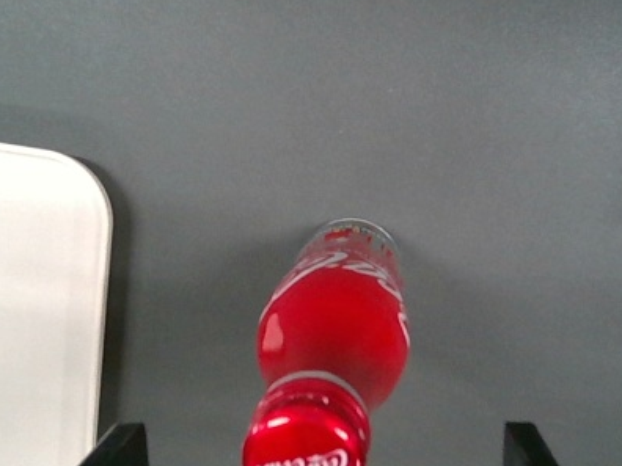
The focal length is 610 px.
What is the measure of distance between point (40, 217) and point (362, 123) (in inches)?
6.84

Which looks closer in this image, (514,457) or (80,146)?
(514,457)

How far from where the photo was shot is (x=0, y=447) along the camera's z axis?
13.86 inches

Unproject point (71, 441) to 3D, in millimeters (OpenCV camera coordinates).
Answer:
(-133, 116, 347)

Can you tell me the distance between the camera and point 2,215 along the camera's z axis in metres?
0.326

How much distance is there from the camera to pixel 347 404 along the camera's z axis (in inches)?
5.52

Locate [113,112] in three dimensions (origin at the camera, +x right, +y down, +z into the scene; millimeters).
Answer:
(-99, -61, 313)

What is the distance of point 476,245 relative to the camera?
30.7cm

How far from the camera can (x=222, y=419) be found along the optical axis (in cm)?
33.8

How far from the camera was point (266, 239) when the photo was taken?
0.317m

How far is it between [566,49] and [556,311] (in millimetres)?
134

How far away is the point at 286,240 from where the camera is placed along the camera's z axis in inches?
12.46

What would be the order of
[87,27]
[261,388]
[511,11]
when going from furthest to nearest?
[261,388]
[87,27]
[511,11]

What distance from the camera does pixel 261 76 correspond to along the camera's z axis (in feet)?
0.992

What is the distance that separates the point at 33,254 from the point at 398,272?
0.193 m

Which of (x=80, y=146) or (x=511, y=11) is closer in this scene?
(x=511, y=11)

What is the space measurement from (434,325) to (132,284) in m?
0.161
